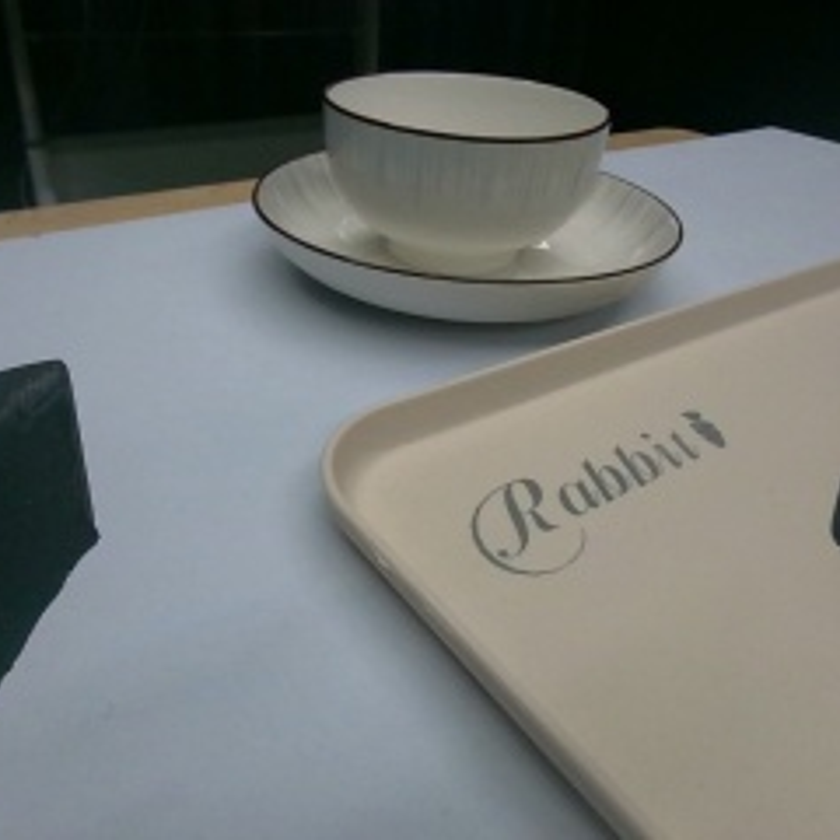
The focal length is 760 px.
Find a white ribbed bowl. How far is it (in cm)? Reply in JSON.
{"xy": [463, 148], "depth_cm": 25.7}
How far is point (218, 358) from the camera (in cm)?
26.3
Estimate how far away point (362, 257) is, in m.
0.340
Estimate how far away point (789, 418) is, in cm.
24.9
